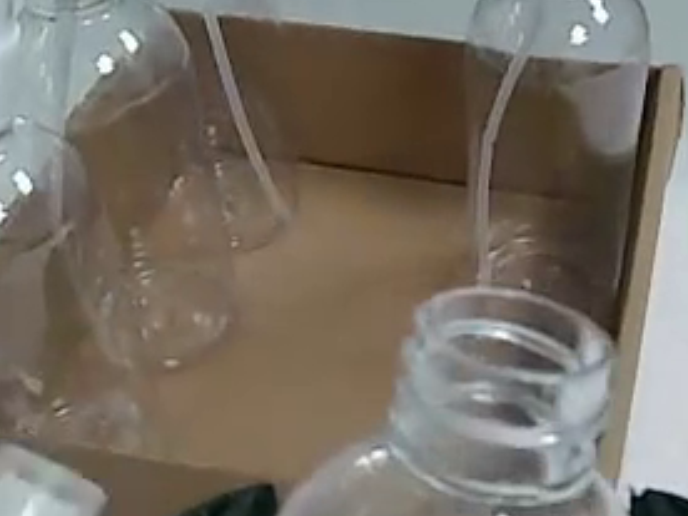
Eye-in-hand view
- the brown cardboard box located at <644, 238> camera distance (cm): 24.8
- pixel <280, 402> camera distance (cm): 29.0
- pixel <392, 148> camera distance (cm): 34.6
- pixel <679, 233> camera distance (cm): 32.6
